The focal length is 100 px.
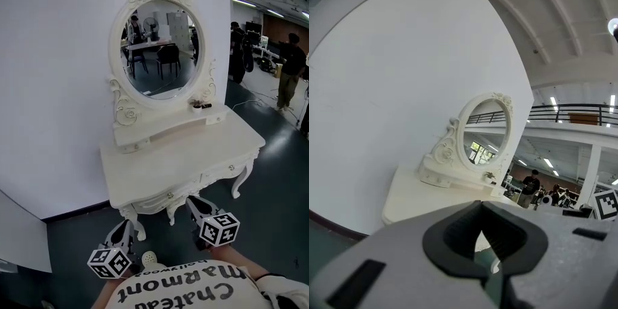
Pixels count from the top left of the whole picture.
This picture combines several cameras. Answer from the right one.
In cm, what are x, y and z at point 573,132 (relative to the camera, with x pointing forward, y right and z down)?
(159.6, 264.3, -51.5)

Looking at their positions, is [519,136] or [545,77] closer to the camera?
[519,136]

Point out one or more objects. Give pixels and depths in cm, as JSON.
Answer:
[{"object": "table", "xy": [420, 194], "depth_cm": 41.3}]

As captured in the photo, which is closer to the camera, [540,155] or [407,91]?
[407,91]

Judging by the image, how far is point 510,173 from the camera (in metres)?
5.857

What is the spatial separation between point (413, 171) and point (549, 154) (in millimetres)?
4777

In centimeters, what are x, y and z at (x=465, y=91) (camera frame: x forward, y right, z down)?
(65.6, 0.0, -45.2)

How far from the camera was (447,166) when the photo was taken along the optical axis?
694 mm

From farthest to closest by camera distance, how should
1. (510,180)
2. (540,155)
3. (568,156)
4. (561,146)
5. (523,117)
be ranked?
(510,180) → (540,155) → (568,156) → (561,146) → (523,117)

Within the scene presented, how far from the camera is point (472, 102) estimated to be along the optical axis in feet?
2.183

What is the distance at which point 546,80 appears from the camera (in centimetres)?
263.2

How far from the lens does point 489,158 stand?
0.909m

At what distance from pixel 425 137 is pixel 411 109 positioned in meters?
0.181

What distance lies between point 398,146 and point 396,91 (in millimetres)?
311

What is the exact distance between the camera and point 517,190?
4953 mm

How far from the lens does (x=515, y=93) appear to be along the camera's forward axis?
86.6cm

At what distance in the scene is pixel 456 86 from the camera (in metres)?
0.621

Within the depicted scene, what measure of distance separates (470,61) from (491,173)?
908 mm
